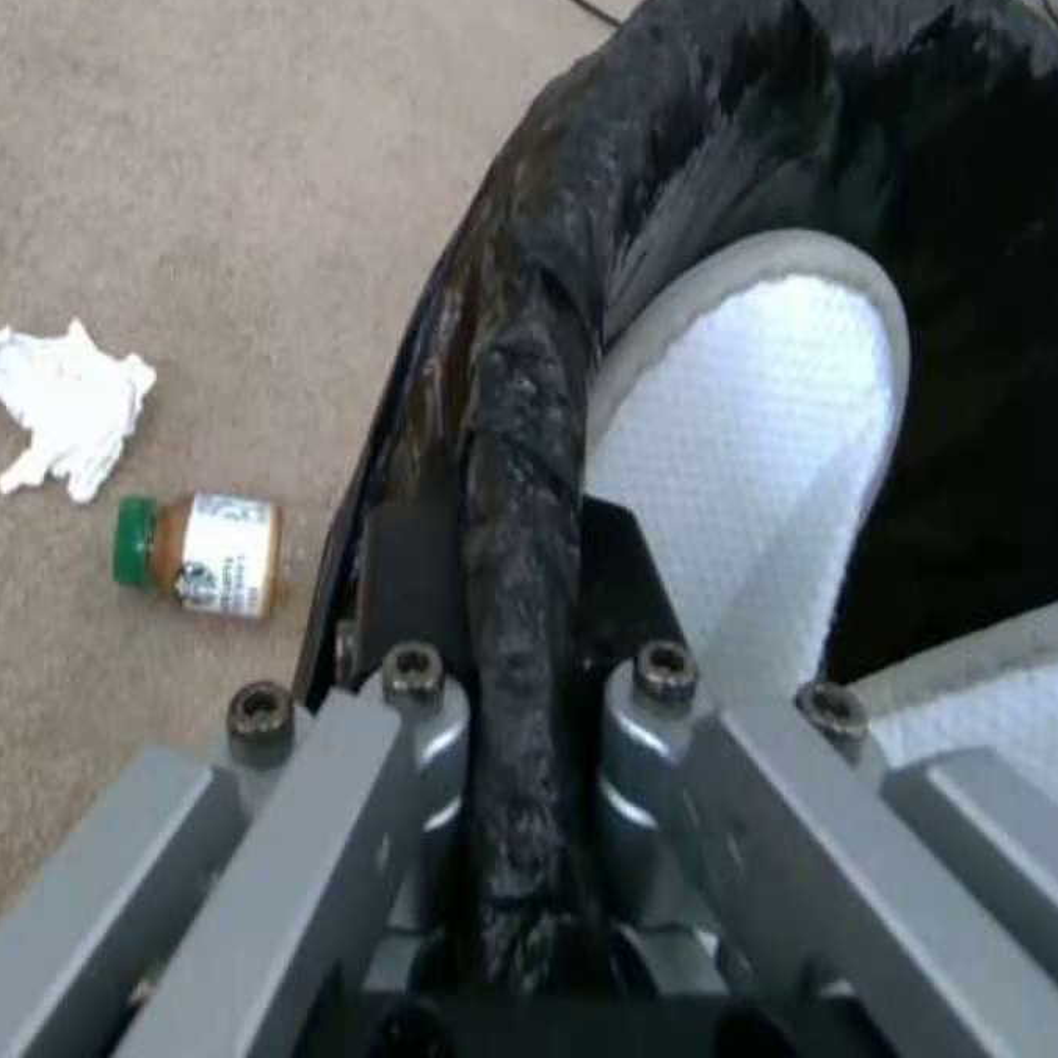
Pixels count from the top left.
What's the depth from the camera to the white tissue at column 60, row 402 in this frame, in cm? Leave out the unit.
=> 47.7
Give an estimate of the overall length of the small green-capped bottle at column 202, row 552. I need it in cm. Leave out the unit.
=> 9.1
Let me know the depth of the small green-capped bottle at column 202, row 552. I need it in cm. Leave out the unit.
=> 43.0
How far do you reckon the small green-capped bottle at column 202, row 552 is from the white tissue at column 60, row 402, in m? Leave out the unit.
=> 0.131
